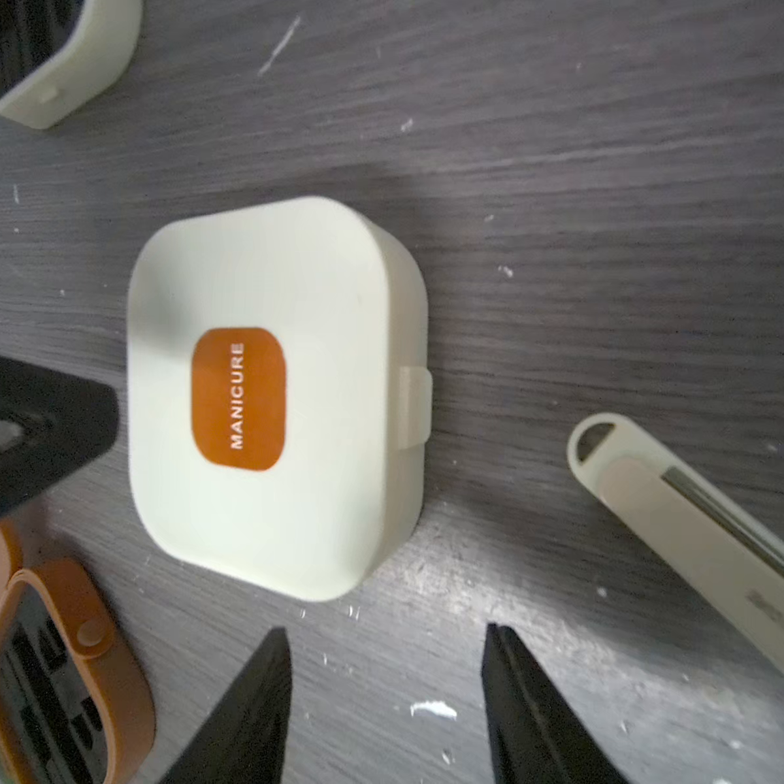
Find the left/right offset of the cream case seen at x=269, y=392 relative to the tips of the gripper. Round it. Answer in a sentence.
It's 0.04 m left.
How far does the hand have to reach forward to get level with the cream case seen at x=269, y=392? Round it. Tell me briefly.
0.04 m along the approach axis.
Find the gripper-frame vertical offset from the pointing axis to the tan-brown case seen at x=51, y=653. Round it. Tell me briefly.
0.12 m down in the tool frame.
What's the fingertip-to-target distance if the target is the cream-handled clipper? Round it. Tell me briefly.
0.08 m away.
Should the hand be moved left or right to match up with the tan-brown case seen at x=51, y=653? Answer in a sentence.
The answer is left.
